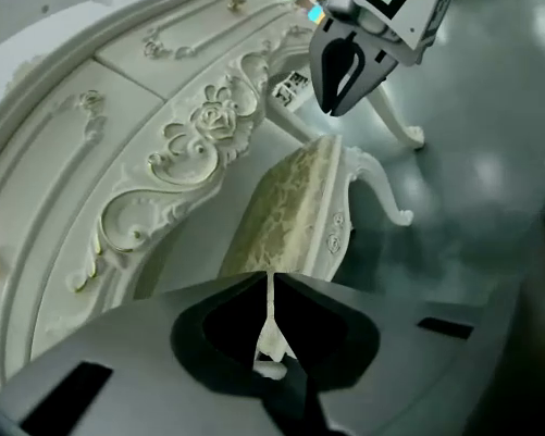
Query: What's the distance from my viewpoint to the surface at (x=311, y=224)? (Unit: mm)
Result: 209 mm
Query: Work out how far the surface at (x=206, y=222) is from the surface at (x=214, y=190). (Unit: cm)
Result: 41.1 cm
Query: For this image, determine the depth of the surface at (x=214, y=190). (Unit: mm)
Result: 128 mm
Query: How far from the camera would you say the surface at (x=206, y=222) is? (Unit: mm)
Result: 503 mm
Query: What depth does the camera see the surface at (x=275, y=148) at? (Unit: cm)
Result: 64.9 cm
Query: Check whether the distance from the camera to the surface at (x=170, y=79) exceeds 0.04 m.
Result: yes
